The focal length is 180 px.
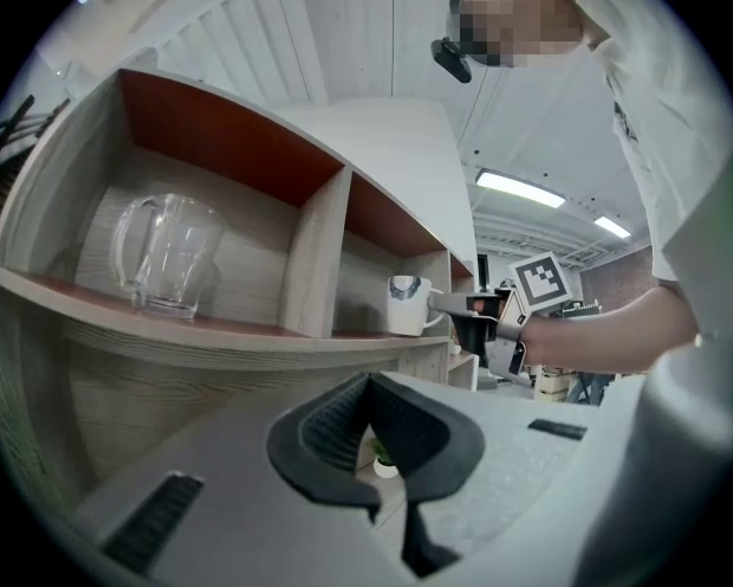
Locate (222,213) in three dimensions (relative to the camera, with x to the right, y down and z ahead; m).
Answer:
(-0.206, -0.112, 0.201)

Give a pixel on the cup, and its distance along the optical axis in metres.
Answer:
(404, 305), 0.279 metres

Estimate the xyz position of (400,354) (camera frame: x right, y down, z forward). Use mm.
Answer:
(86, 156, 439)

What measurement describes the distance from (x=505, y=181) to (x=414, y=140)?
116.4cm

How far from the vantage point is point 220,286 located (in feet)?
0.673

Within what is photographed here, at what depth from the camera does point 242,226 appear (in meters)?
0.223

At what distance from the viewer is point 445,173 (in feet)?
2.688

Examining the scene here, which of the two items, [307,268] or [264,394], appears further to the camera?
[264,394]

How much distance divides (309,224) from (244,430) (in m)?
0.322

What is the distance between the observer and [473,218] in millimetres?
2511

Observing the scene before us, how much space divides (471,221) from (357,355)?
2.704ft

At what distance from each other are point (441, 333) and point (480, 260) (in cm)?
402.0

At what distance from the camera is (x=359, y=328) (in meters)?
0.377

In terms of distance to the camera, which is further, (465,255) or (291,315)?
(465,255)

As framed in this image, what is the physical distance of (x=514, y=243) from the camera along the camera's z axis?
314.9cm

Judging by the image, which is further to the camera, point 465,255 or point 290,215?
point 465,255

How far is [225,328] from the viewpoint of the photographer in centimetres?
12.4

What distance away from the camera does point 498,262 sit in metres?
3.437
